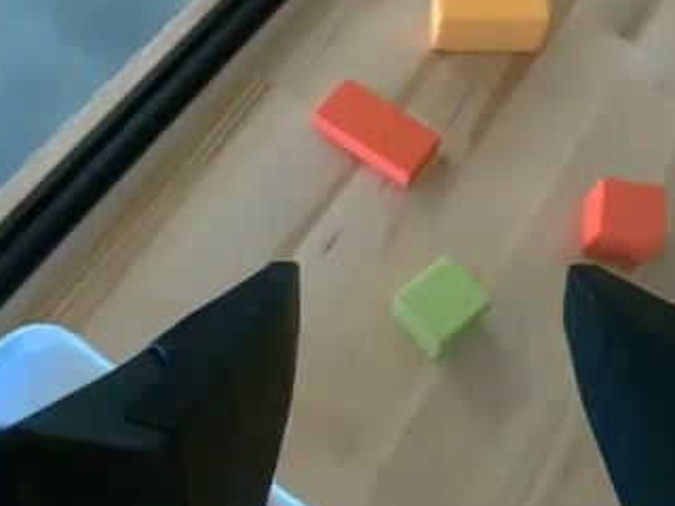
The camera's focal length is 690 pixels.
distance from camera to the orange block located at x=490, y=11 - 37 centimeters
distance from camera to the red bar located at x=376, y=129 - 35 centimeters
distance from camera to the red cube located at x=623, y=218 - 32 centimeters
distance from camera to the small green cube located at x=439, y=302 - 30 centimeters
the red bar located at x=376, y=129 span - 7 centimeters
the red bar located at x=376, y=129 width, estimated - 3 centimeters
